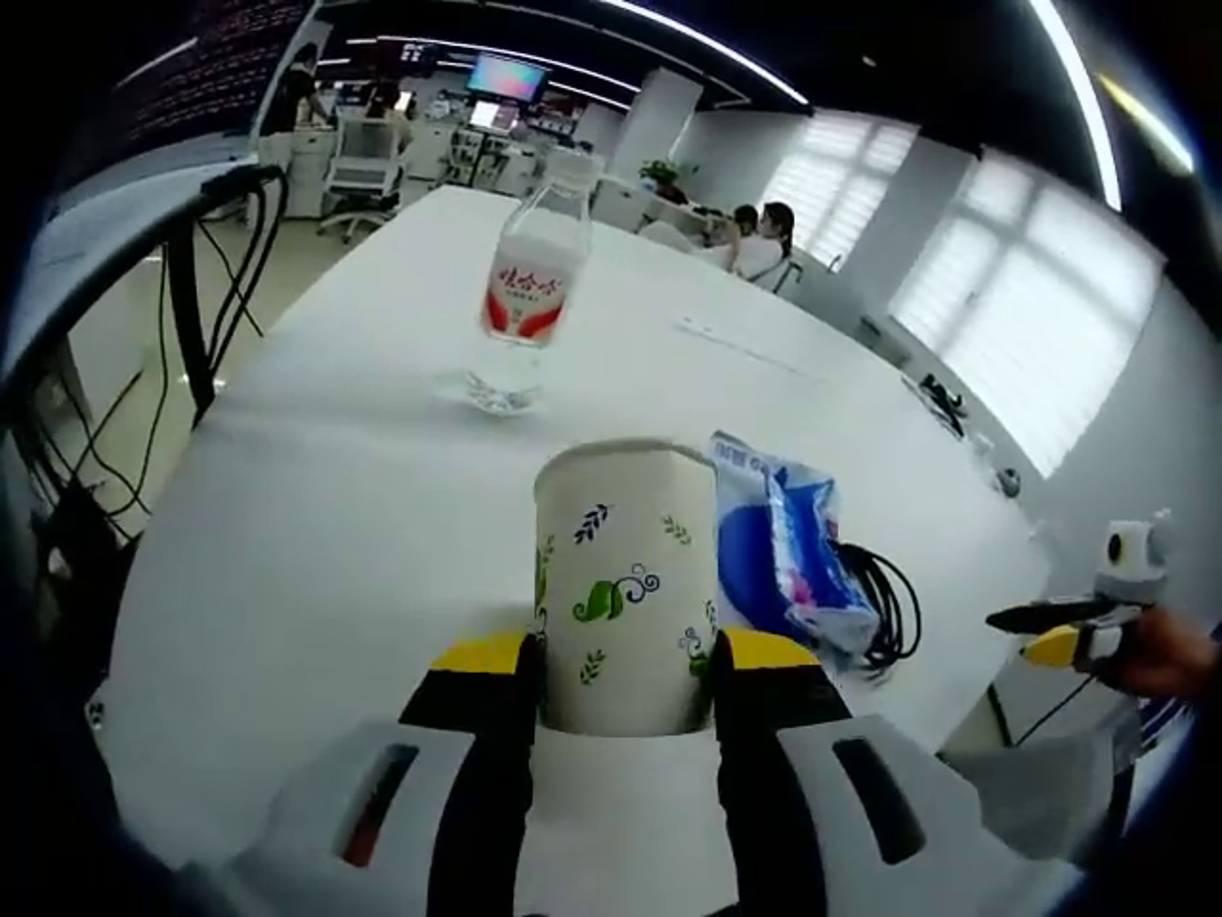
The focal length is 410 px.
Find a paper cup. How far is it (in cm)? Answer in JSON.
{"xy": [625, 558], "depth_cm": 10.0}
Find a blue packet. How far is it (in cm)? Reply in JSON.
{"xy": [783, 574], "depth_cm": 22.2}
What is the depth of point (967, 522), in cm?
55.6
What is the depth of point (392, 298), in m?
0.325
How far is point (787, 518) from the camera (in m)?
0.261
